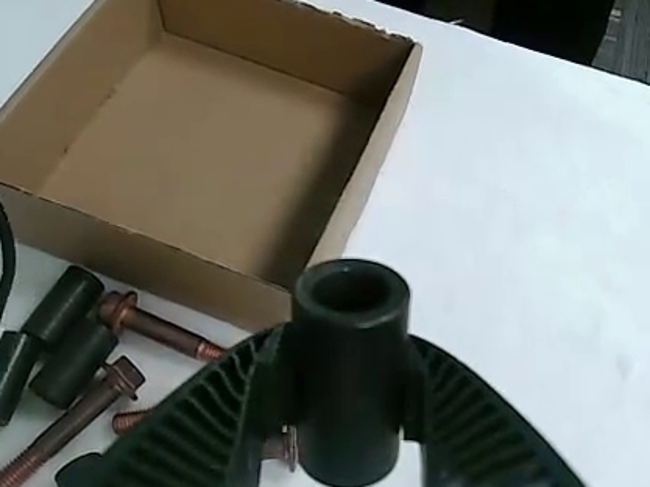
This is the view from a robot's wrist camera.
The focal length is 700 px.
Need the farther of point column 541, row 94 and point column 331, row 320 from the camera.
Point column 541, row 94.
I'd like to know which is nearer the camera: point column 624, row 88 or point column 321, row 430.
Point column 321, row 430.
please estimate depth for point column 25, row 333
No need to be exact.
29 cm.
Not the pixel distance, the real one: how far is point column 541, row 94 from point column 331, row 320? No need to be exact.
32 cm.
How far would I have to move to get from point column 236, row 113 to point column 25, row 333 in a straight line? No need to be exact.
15 cm.
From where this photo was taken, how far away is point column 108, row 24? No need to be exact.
35 cm.
